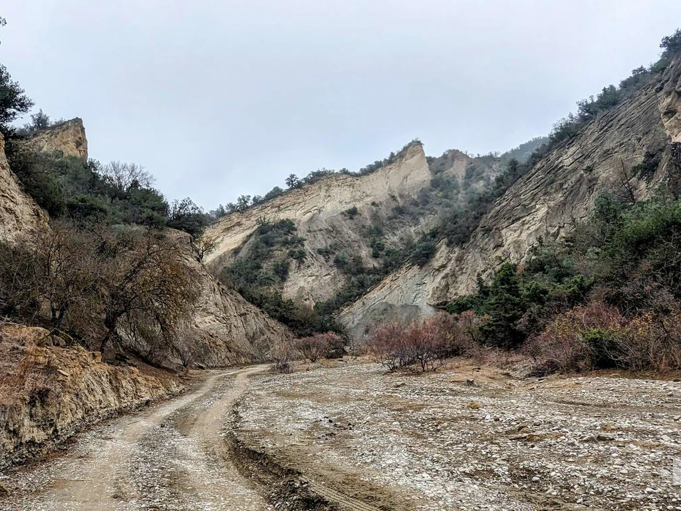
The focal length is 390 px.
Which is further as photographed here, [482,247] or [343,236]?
[343,236]

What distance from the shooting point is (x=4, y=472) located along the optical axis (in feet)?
19.8

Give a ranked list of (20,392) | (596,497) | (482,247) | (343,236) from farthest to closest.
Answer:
(343,236), (482,247), (20,392), (596,497)

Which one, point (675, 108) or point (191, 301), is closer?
point (191, 301)

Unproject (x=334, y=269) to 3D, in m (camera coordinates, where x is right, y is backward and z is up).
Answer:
(-1.16, -58.47, -2.12)

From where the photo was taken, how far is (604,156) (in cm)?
3542

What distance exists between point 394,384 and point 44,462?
38.7 feet

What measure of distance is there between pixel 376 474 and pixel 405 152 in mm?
79673

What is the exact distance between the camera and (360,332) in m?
45.4

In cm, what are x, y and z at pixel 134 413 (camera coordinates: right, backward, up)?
(-649, -1171, -497)

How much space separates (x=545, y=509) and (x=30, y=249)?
1884 cm

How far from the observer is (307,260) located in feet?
187

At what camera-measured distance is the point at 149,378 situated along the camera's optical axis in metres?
15.4

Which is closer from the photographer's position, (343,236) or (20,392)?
(20,392)

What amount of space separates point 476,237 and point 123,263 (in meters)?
34.6

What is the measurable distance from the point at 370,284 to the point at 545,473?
47036 millimetres

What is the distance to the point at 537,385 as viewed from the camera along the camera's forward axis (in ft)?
43.3

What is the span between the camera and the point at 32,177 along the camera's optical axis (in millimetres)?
20907

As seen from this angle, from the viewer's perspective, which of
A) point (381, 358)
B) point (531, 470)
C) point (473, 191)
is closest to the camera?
point (531, 470)

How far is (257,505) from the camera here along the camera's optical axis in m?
5.16

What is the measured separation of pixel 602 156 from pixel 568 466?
121ft

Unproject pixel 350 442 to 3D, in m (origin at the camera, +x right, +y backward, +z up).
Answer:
(0.15, -7.55, -3.57)

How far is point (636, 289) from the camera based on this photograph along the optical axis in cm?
1605
